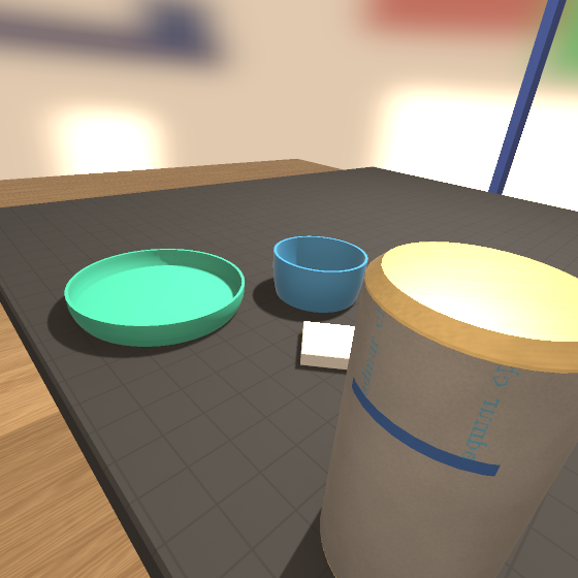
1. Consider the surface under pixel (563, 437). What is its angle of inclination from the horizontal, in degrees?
90
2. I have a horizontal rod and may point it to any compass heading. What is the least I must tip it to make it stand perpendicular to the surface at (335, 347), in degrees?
90
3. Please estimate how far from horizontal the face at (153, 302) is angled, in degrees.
0
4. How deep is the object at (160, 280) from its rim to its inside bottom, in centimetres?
1.5
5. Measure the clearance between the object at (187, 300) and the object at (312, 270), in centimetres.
2.7
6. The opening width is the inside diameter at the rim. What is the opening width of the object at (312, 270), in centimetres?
7.8
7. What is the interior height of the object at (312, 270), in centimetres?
3.8
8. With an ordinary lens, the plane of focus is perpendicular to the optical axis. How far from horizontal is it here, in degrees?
63
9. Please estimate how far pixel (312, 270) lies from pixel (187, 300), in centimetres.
10.5
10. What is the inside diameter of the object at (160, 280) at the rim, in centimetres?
13.1
